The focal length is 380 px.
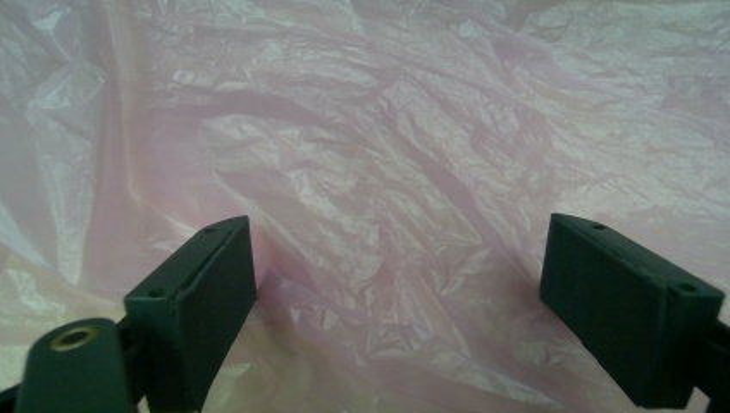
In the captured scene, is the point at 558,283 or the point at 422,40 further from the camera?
the point at 422,40

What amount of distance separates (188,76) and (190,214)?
0.063m

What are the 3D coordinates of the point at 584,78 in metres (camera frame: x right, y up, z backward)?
(0.097, 0.057, -0.164)

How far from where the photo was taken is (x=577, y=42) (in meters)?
0.169

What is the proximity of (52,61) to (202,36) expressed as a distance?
2.59 inches

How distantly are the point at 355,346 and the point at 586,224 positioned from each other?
7.9 centimetres

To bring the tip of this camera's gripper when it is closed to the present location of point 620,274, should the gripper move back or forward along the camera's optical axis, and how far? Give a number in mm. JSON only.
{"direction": "back", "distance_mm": 39}

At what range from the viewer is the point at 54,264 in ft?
0.447

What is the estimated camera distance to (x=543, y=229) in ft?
0.462

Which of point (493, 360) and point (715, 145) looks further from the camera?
point (715, 145)

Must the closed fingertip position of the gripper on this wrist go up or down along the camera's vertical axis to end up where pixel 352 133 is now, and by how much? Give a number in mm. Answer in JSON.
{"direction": "up", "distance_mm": 36}

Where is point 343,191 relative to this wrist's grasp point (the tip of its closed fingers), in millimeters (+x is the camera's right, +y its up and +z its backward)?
(-17, 12, -31)

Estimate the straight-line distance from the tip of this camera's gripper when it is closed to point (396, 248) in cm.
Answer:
2.6

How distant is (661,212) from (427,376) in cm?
10.8

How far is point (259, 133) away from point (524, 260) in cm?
11.5

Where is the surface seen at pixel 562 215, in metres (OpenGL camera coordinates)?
(0.050, -0.002, -0.093)

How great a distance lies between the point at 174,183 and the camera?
0.488ft

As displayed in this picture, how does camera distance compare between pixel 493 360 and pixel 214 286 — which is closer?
pixel 214 286

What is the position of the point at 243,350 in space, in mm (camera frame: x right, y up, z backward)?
(-42, -50, -130)

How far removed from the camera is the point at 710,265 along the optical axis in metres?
0.132

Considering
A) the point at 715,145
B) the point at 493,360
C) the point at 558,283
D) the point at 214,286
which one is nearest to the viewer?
the point at 214,286

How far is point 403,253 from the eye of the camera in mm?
136

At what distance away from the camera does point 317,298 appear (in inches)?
5.22

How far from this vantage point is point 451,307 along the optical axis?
0.427 ft

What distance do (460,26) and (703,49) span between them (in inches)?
4.28

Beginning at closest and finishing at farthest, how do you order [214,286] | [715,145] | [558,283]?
[214,286] < [558,283] < [715,145]

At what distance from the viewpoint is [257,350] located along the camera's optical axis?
130 millimetres
